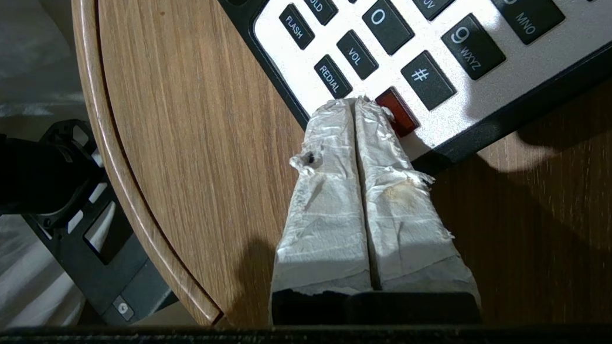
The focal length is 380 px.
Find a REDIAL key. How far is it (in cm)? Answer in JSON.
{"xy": [332, 77], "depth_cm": 12.6}
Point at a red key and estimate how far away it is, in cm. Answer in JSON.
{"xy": [397, 110], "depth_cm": 11.5}
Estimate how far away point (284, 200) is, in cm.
19.4
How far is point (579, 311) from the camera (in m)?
0.134
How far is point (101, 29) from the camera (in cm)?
24.6
